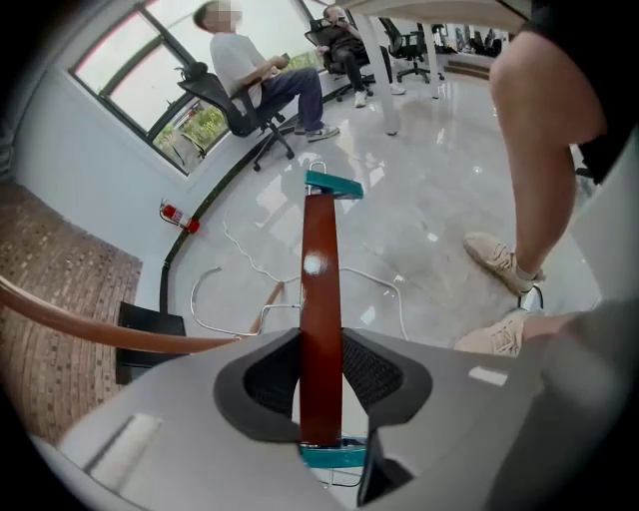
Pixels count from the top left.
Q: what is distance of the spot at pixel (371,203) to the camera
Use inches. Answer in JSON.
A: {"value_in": 23.2}
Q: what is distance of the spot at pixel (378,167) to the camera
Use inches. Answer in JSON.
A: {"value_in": 25.8}
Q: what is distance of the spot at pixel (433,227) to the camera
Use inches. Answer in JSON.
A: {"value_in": 17.6}
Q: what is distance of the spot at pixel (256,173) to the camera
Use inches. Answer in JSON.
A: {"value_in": 48.0}
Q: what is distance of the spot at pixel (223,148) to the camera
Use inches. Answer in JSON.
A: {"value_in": 47.8}
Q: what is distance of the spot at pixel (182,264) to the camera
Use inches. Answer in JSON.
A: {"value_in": 48.4}
